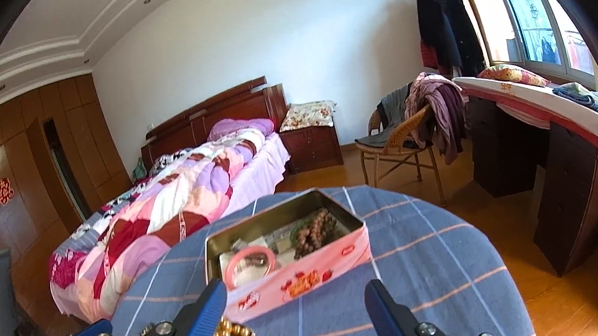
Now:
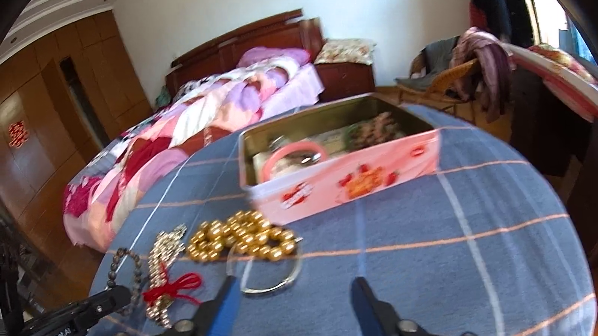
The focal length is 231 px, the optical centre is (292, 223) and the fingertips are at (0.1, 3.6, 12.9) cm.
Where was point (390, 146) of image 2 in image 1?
[321, 252]
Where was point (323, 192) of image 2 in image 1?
[270, 296]
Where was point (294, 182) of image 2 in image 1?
[245, 293]
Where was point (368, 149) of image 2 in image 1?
[302, 259]
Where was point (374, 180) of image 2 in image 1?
[311, 280]
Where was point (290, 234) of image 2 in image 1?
[247, 331]
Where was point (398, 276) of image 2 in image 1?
out of view
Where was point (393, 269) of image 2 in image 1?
out of view
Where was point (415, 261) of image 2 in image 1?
out of view
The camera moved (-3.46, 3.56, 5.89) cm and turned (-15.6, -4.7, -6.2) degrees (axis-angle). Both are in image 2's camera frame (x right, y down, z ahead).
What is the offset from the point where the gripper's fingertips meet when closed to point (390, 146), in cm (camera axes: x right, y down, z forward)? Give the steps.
Match in image 1: (321, 252)
Lens distortion: too large to triangulate
Depth ≈ 17.4 cm
Right of the camera ≈ 8.2 cm
Down from the camera ≈ -6.4 cm
Offset = (right, down, depth) − fingertips = (8.2, -6.4, 17.4) − (0.1, 3.6, 12.9) = (8.1, -10.0, 4.5) cm
Would closing now pinch that exact spot? no
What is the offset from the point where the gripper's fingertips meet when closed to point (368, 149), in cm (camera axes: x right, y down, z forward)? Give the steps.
Match in image 1: (302, 259)
Lens distortion: too large to triangulate
Depth ≈ 17.3 cm
Right of the camera ≈ 6.1 cm
Down from the camera ≈ -5.9 cm
Offset = (right, down, depth) − fingertips = (6.1, -5.9, 17.3) − (0.1, 3.6, 12.9) = (6.0, -9.5, 4.4) cm
Would closing now pinch that exact spot? no
